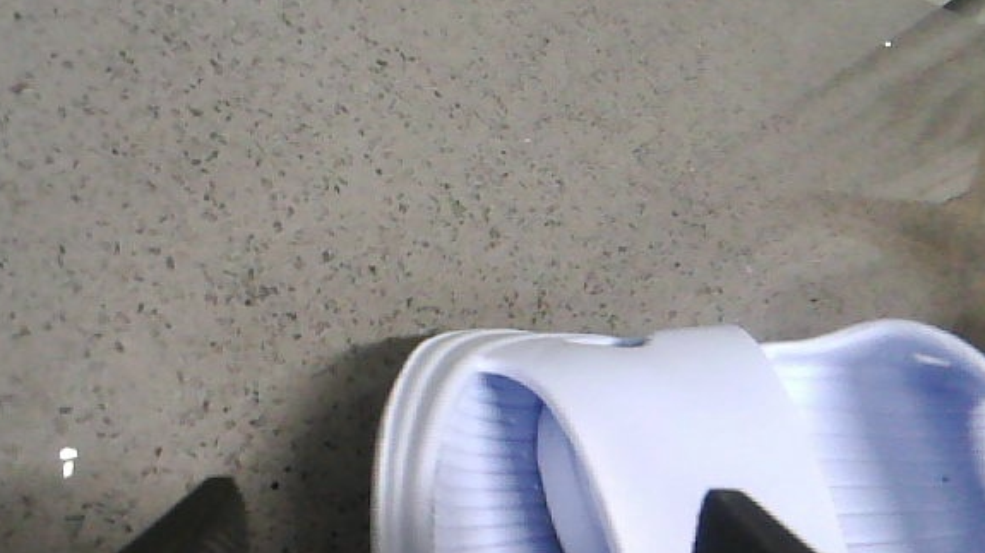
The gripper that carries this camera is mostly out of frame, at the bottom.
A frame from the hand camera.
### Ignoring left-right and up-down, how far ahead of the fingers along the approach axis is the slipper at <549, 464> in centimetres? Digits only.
6.8

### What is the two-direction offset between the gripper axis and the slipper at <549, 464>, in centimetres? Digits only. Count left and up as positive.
-1.7, -2.9

